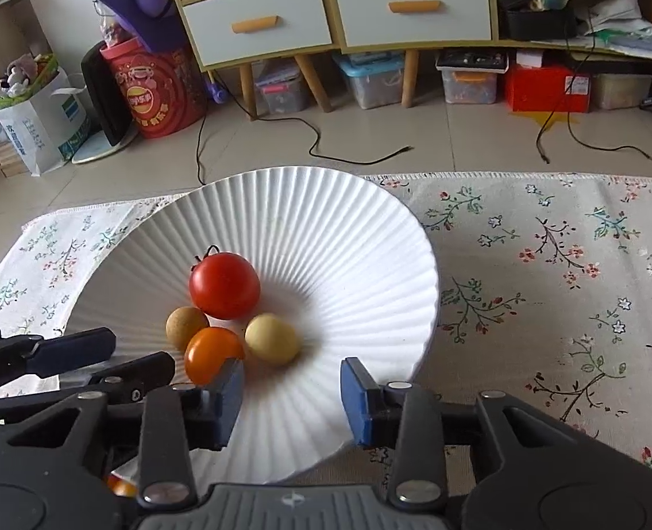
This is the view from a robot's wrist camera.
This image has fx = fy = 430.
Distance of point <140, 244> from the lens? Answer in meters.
0.271
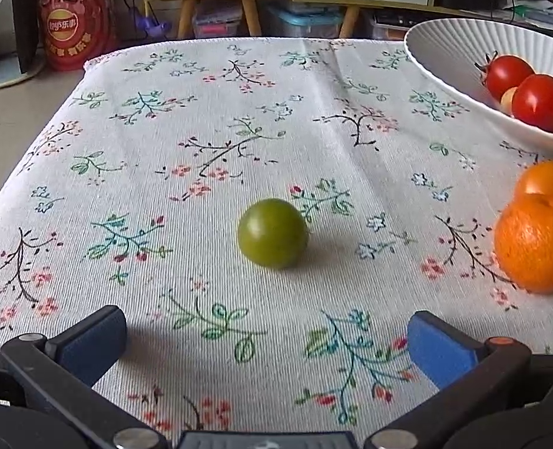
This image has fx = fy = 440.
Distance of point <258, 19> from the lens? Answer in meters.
1.117
